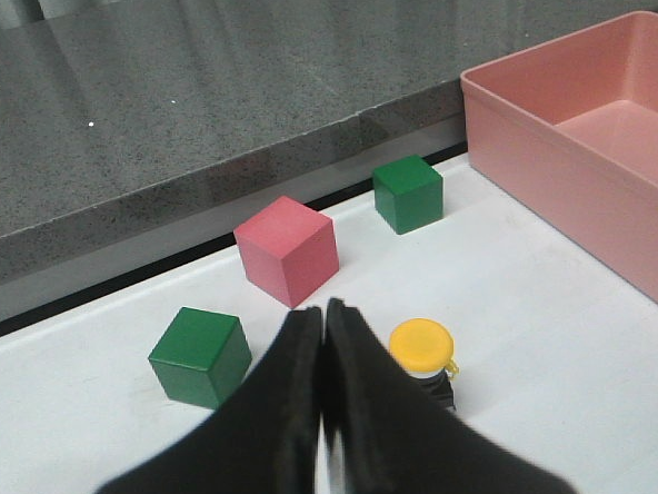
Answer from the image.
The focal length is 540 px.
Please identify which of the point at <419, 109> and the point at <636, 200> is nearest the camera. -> the point at <636, 200>
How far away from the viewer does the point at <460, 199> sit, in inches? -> approximately 21.3 inches
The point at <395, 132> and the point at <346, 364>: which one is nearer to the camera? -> the point at <346, 364>
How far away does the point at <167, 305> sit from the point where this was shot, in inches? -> approximately 19.2 inches
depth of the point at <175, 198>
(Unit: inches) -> approximately 18.8 inches
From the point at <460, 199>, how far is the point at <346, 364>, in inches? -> approximately 18.5 inches
